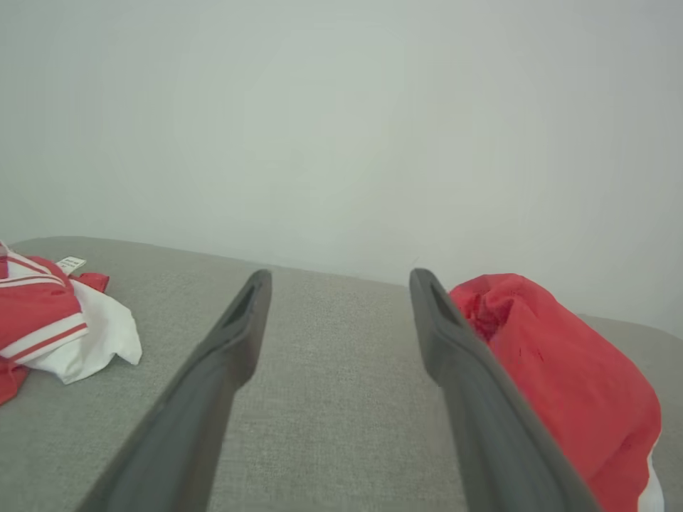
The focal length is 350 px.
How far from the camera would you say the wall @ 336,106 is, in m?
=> Looks like 0.58 m.
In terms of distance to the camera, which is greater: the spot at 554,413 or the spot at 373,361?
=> The spot at 373,361.
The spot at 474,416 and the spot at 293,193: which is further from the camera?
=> The farther one is the spot at 293,193.
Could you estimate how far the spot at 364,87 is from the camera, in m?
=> The spot at 364,87 sits about 0.58 m away.
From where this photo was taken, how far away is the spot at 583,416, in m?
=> It's roughly 0.24 m from the lens.
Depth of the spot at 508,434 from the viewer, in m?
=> 0.06 m, roughly.
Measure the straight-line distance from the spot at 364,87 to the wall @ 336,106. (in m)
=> It comes to 0.05 m.
